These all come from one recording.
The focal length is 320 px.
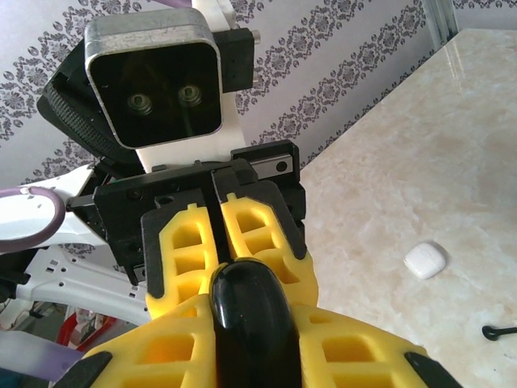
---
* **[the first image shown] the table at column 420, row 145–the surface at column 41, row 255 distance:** 61.6 centimeters
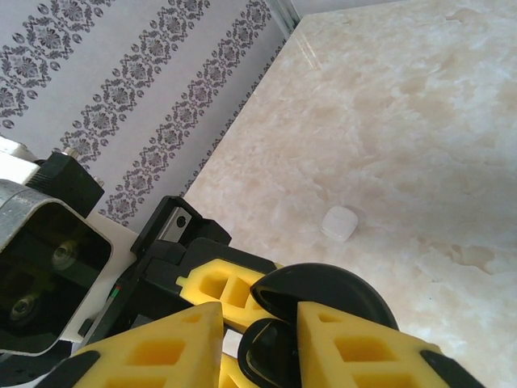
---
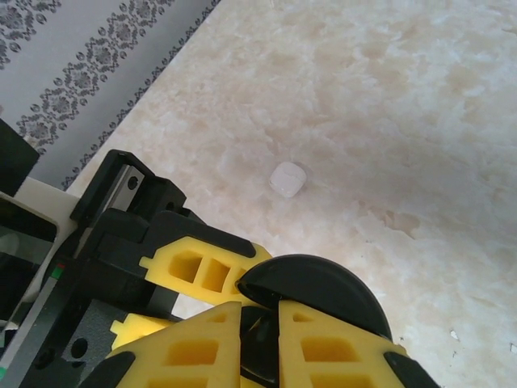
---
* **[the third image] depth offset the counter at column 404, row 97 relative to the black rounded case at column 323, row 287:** 35.2 centimeters
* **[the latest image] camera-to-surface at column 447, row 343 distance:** 32.6 centimeters
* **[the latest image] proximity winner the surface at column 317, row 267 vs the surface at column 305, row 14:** the surface at column 317, row 267
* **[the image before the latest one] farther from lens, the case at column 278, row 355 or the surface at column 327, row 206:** the surface at column 327, row 206
